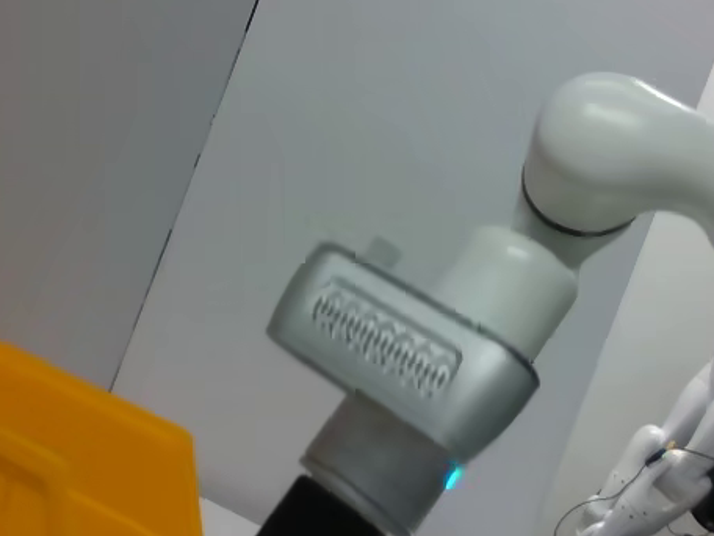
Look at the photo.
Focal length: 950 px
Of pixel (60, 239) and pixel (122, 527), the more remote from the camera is pixel (60, 239).
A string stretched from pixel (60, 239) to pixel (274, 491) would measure 0.308 metres.
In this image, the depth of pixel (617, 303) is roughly 0.817 metres.
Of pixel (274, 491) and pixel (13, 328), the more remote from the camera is pixel (274, 491).
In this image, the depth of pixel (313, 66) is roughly 0.876 metres.
